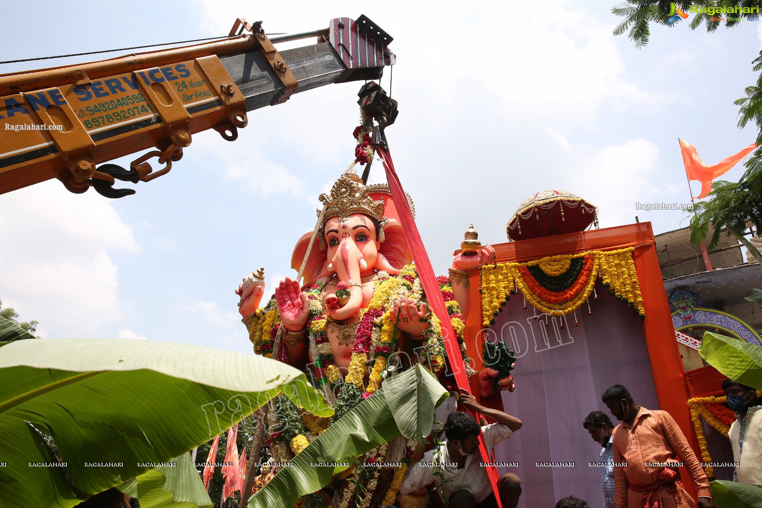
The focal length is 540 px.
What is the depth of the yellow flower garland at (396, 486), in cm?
499.6
